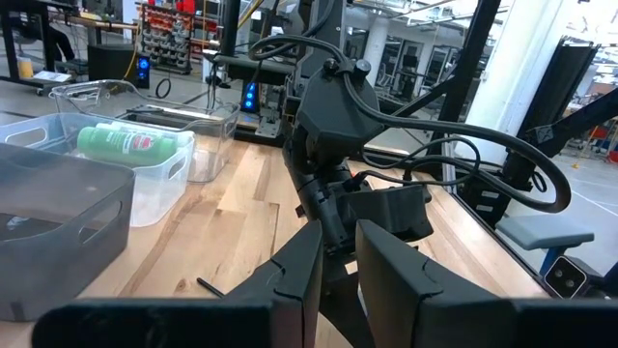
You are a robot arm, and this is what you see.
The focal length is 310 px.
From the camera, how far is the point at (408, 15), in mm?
~3758mm
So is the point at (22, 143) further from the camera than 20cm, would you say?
yes
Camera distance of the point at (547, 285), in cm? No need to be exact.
~41cm
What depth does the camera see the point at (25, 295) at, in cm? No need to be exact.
~23cm
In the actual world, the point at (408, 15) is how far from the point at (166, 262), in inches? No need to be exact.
~166in
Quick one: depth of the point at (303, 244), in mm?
~84mm
